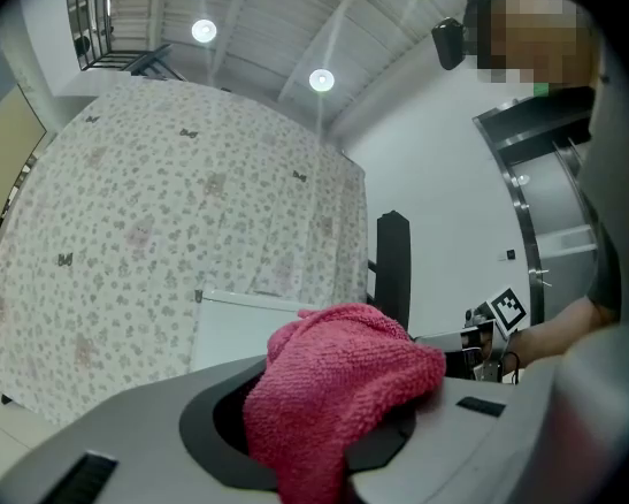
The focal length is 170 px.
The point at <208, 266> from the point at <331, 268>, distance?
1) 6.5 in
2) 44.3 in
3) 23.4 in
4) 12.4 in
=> 3
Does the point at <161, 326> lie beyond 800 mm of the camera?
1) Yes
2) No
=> 2
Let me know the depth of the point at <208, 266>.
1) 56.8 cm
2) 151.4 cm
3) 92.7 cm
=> 1
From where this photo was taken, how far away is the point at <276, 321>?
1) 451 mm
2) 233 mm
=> 1
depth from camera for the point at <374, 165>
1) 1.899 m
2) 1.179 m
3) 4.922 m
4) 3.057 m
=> 4
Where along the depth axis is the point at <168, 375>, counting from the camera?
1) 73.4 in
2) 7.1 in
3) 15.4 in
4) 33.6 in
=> 3
